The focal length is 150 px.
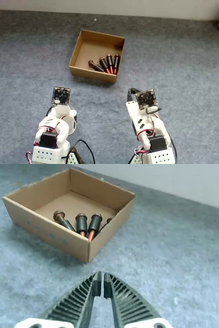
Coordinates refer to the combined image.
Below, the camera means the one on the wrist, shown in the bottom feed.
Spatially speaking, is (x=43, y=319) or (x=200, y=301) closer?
(x=43, y=319)

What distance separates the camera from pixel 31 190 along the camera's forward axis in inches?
10.27

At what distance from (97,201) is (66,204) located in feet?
0.210

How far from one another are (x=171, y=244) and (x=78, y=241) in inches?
6.75

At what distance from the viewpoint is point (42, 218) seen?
20.2 cm

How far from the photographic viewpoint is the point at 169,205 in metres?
0.371

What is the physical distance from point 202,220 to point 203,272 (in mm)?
153

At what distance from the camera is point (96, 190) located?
31.4 centimetres

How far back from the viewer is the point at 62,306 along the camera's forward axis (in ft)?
0.279

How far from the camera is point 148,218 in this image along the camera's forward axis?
12.78 inches

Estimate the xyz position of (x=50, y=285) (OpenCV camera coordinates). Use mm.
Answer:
(-79, 49, 195)

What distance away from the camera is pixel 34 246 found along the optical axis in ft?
0.761

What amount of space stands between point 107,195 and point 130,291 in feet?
0.809

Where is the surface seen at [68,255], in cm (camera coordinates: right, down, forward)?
(-6.7, 1.3, 23.0)

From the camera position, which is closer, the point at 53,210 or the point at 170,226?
the point at 53,210

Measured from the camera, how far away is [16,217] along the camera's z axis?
238mm

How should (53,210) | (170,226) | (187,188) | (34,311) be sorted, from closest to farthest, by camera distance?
(34,311) < (53,210) < (170,226) < (187,188)
